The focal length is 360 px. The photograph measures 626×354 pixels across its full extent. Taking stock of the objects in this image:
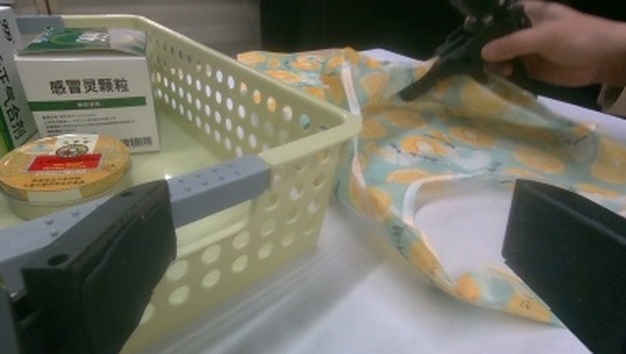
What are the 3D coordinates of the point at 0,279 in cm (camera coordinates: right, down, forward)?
(-7.2, 2.4, 8.0)

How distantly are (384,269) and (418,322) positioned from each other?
0.035m

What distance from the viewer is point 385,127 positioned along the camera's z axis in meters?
0.363

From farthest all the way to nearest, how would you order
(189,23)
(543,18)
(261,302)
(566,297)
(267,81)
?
(189,23) > (543,18) > (267,81) > (261,302) > (566,297)

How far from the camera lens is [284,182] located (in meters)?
0.154

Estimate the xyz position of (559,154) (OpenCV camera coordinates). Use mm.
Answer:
(239, -22, 349)

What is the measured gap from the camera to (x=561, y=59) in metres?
0.350

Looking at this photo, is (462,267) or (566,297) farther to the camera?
(462,267)

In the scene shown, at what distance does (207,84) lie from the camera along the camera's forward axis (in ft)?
0.866

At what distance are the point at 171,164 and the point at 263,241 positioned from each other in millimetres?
135

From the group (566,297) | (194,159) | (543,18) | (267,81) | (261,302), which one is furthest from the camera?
(543,18)

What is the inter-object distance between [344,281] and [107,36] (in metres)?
0.250

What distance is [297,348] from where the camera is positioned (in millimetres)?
160

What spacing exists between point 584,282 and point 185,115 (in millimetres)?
293

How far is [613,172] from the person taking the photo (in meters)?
0.328

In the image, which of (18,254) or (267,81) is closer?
(18,254)

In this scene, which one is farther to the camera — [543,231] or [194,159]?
[194,159]

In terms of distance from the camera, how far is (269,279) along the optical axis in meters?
0.189

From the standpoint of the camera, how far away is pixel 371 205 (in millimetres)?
226

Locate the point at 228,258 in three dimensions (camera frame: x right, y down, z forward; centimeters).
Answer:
(-3.8, 3.6, 15.7)

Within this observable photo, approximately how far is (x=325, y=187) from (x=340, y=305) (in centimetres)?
6.0

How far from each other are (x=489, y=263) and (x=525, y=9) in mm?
268

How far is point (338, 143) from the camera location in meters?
0.155
